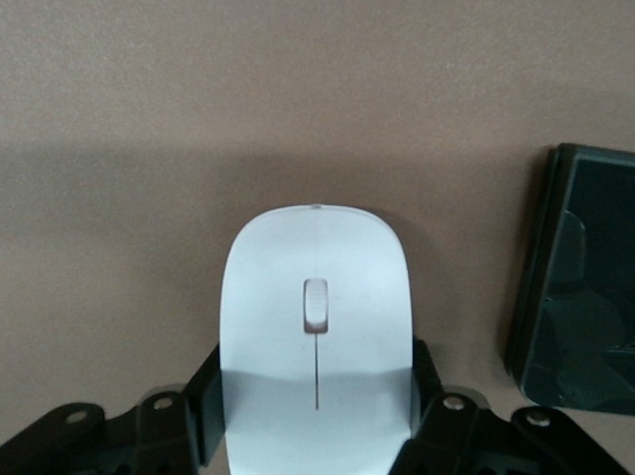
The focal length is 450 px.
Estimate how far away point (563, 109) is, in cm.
14.1
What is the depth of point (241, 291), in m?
0.127
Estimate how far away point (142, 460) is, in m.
0.086
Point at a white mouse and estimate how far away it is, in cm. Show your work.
Position in the image: (316, 325)
Opposite edges: (220, 342), (410, 342)
Size in the image = 410 − 220 = 190 px
True size ≈ 5.5 cm
Depth = focal length × true size / size in the image = 450 × 5.5 / 190 = 13.0 cm
